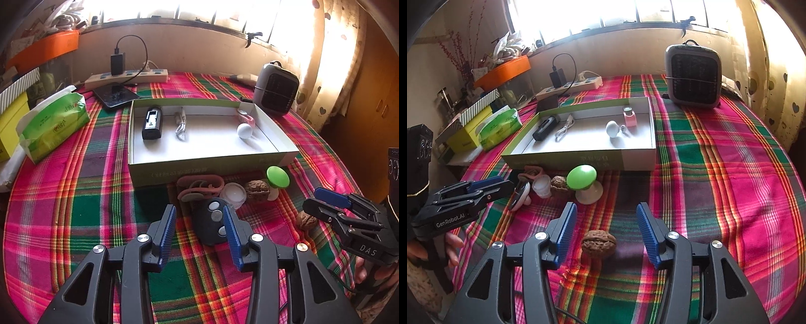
[request] the open box at (207, 165) further than 7.8 centimeters from cam
(yes/no)
[reply] Yes.
[request] the reddish rubber strap at (200, 185) further than 13 centimeters from cam
(yes/no)
[reply] Yes.
[request] the green mushroom-shaped knob at (277, 178) further than 10 centimeters from cam
(yes/no)
[reply] Yes.
[request] the black key fob at (212, 224) further than 20 centimeters from cam
(yes/no)
[reply] No.
[request] the surface at (84, 121) further than 12 centimeters from cam
(yes/no)
[reply] Yes.
[request] the small white cap at (234, 194) further than 8 centimeters from cam
(yes/no)
[reply] Yes.
[request] The surface at (124, 207) is how far from the camera (centimetres)? Tell me briefly.
[reply] The camera is 14.0 centimeters from the surface at (124, 207).
[request] The reddish rubber strap at (200, 185) is how far from the open box at (207, 165) (centimetres)? Tell me briefly.
[reply] That's roughly 2.3 centimeters.
